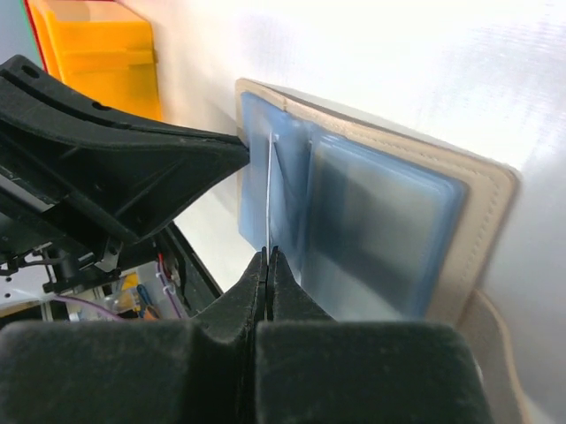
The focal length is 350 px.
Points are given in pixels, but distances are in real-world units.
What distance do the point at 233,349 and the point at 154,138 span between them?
0.522 ft

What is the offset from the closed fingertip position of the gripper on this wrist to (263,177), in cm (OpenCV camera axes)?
(-0.6, -4.0, 4.6)

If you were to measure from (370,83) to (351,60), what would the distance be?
0.50 inches

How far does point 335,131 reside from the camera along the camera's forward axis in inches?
5.74

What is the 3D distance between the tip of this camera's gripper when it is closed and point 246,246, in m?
0.116

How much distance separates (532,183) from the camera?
9.2cm

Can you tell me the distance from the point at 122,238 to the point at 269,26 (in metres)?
0.139

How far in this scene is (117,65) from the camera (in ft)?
0.972

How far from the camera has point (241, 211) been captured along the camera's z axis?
0.774 feet

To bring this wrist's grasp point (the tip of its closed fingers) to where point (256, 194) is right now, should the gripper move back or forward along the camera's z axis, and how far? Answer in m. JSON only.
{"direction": "forward", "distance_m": 0.059}

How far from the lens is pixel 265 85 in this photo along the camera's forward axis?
18.3 cm

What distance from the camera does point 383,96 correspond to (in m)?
0.124

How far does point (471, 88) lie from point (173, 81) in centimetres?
25.8

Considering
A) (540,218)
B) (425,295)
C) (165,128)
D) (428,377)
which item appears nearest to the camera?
(428,377)

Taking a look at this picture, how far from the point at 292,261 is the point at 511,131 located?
125mm

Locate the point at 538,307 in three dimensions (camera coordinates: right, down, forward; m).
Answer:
(0.073, 0.027, 0.099)

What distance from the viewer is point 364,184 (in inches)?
5.37

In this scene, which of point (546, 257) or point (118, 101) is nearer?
point (546, 257)

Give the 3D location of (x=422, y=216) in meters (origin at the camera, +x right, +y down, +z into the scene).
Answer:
(0.047, 0.001, 0.120)

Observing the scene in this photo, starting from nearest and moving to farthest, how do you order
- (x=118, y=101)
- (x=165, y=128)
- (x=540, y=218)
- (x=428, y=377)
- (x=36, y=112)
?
(x=428, y=377) → (x=540, y=218) → (x=36, y=112) → (x=165, y=128) → (x=118, y=101)

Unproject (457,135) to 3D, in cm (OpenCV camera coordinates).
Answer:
(5.2, -2.4, 10.5)

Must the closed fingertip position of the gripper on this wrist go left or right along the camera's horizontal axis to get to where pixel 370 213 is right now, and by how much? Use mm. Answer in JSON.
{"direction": "right", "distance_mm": 40}

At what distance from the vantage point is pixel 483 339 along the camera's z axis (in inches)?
4.58

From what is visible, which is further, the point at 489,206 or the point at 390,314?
the point at 390,314

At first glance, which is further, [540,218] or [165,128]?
[165,128]

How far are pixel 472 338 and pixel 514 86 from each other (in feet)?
0.272

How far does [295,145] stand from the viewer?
6.42 inches
